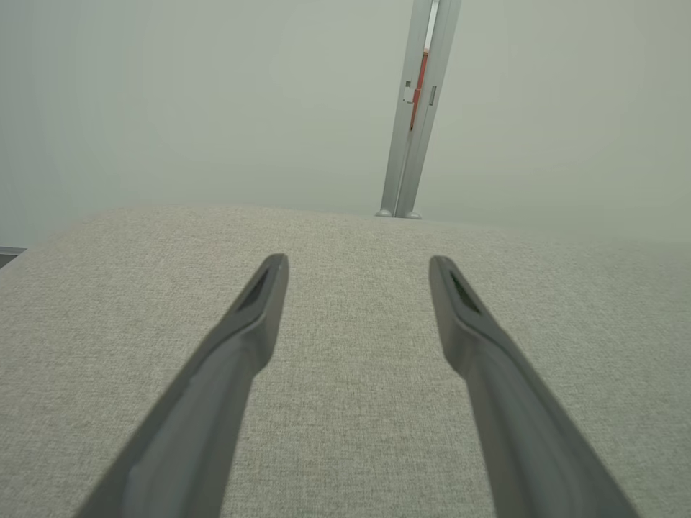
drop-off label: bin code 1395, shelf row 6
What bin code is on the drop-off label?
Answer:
1395
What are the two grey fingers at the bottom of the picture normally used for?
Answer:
Gripping and picking up objects
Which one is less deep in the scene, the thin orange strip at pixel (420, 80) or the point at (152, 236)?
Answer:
The point at (152, 236)
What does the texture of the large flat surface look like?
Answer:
It has a fine, speckled, woven-looking texture.
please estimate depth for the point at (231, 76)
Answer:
Roughly 0.631 m
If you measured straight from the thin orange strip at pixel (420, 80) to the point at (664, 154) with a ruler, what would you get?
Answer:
Roughly 0.555 m
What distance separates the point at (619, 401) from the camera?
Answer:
Roughly 0.239 m
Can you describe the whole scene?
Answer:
Two grey gripper fingers reach out over a wide, empty surface with a light greyish-beige woven look. Behind it is a plain, pale greenish-grey background with a silver metal post standing near the far edge. A narrow orange strip runs along part of the post.
